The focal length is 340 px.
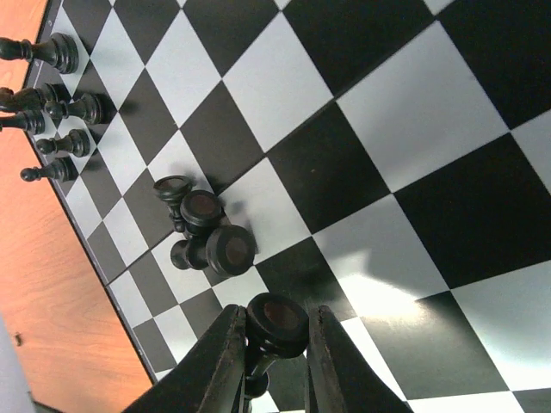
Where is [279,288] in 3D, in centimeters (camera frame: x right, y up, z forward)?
(0.2, -3.2, 13.0)

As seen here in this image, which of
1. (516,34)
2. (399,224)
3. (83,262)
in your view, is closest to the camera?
(516,34)

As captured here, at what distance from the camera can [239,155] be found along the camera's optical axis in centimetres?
12.5

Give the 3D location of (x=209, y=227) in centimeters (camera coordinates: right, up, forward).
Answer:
(-2.6, -0.9, 13.6)

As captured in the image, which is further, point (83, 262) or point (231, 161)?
point (83, 262)

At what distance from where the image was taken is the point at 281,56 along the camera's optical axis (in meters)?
0.106

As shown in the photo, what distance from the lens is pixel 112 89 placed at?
161 mm

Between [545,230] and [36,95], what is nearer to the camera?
[545,230]

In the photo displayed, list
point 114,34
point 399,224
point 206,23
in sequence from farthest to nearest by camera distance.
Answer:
point 114,34, point 206,23, point 399,224

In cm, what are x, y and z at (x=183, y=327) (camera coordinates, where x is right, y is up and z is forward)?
(-4.8, -6.5, 17.7)

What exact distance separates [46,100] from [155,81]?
89 mm

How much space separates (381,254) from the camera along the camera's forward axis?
10.3 centimetres

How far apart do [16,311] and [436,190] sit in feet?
1.675

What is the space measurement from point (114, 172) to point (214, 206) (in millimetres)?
78

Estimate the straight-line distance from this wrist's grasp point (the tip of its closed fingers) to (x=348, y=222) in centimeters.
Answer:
3.6

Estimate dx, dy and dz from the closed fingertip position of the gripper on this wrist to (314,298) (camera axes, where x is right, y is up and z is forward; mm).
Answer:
(13, -1, 26)

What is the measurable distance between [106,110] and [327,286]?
0.138 m

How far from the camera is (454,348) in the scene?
0.319ft

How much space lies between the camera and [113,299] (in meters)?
0.218

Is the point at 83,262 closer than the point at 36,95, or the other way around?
the point at 36,95

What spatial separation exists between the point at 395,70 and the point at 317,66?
2.3cm

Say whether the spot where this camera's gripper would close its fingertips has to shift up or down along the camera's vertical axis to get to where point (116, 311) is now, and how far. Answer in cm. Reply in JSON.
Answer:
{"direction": "down", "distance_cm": 3.8}

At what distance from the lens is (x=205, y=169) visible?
13.8 centimetres

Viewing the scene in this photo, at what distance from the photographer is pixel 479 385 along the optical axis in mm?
96

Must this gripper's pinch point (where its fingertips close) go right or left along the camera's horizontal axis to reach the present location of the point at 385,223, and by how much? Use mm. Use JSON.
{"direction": "right", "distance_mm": 31}

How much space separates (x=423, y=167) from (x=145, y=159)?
12.3 centimetres

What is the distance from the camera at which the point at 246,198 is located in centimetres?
12.8
